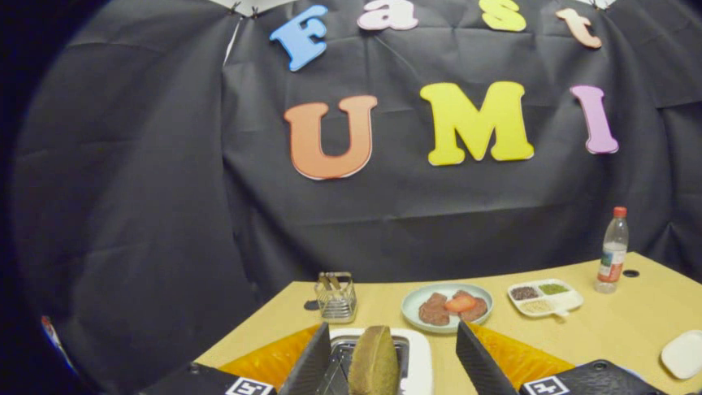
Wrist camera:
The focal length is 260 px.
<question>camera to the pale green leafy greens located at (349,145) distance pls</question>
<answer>pale green leafy greens not found</answer>
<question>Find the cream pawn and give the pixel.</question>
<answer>cream pawn not found</answer>
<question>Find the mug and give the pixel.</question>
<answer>not visible</answer>
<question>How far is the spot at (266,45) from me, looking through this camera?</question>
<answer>~34.8 inches</answer>
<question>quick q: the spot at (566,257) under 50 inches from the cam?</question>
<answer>yes</answer>
